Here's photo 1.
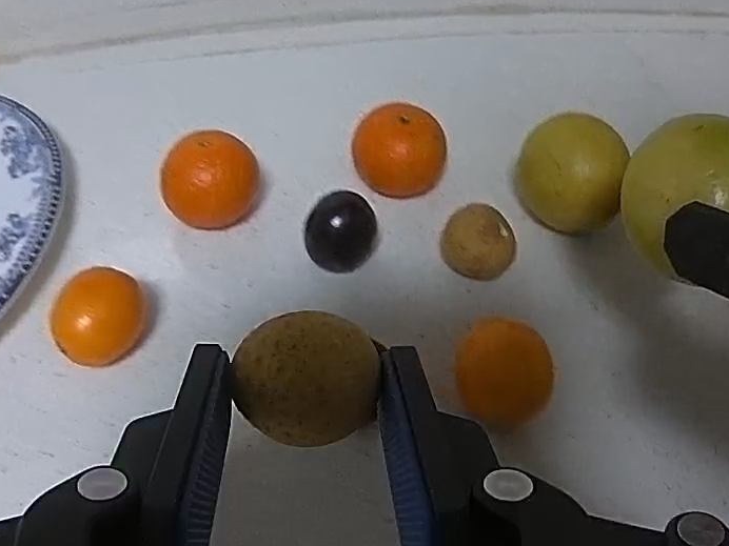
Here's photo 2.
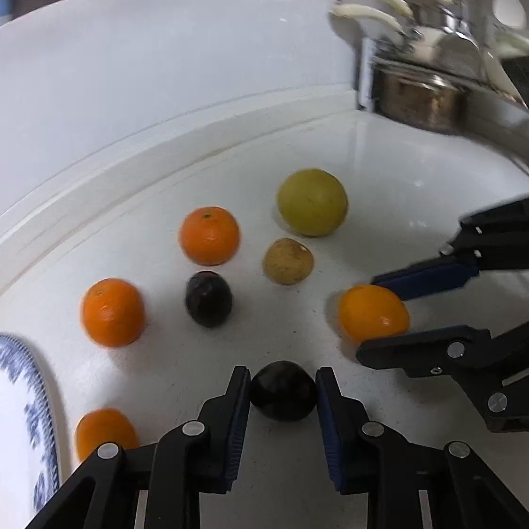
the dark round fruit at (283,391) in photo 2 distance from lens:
108 millimeters
